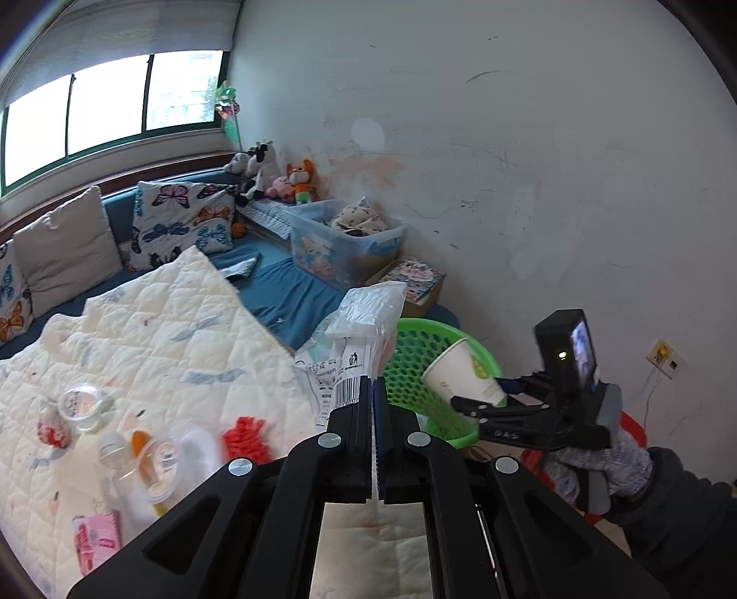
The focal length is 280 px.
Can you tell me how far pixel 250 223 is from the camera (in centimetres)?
142.6

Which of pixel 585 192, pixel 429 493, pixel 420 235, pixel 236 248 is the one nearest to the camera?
pixel 429 493

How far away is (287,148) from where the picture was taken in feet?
4.504

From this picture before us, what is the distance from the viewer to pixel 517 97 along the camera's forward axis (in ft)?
2.010

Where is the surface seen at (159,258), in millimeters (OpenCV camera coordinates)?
(-1016, -268, 1094)

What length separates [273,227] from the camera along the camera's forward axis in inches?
51.03

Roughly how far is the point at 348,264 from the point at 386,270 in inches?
6.38

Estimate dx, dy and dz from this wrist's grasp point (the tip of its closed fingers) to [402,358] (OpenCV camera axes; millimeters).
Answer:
(72, 55, 437)

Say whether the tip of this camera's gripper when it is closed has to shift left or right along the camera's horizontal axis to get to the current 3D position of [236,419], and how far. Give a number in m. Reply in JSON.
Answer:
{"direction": "left", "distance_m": 0.146}

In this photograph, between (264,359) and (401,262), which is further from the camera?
(401,262)

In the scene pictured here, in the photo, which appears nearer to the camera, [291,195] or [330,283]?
[330,283]

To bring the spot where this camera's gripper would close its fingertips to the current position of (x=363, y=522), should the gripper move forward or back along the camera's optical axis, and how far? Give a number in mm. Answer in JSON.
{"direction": "forward", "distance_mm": 79}

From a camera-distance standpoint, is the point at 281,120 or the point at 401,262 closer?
the point at 401,262

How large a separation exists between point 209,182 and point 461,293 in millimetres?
1480

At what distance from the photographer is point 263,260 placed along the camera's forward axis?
1.213 metres

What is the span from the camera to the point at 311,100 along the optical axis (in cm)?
113.1

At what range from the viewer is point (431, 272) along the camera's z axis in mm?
1058

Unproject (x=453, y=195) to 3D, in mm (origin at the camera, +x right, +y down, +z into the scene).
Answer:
(307, -422, 921)

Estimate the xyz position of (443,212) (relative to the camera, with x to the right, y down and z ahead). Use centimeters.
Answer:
(28.1, -37.3, 97.6)

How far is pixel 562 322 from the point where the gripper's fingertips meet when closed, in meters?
0.166

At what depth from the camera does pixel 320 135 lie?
119.5 centimetres

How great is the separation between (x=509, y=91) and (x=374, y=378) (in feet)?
3.281

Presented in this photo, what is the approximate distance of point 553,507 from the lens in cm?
4.7

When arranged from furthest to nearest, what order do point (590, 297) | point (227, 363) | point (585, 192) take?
1. point (590, 297)
2. point (585, 192)
3. point (227, 363)

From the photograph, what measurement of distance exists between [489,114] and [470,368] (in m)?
0.875

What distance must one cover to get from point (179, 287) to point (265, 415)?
0.320 meters

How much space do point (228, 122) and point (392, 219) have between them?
139.3cm
